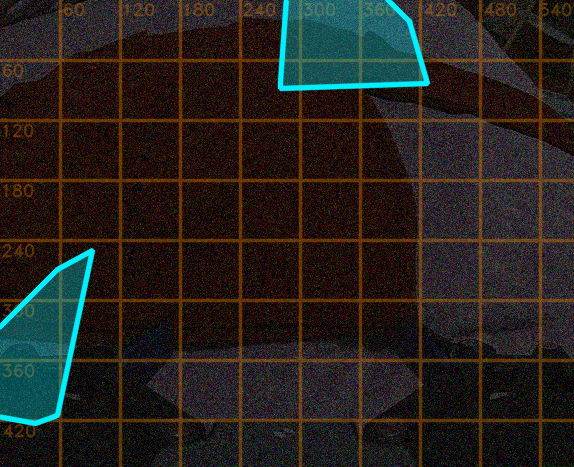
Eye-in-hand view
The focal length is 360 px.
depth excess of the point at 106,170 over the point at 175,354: 7.5 centimetres
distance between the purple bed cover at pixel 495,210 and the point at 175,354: 28.7 centimetres
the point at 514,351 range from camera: 22.8 centimetres
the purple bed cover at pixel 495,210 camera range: 27.9 centimetres
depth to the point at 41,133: 34.7 centimetres
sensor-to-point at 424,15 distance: 57.7 centimetres
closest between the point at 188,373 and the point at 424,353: The point at 424,353
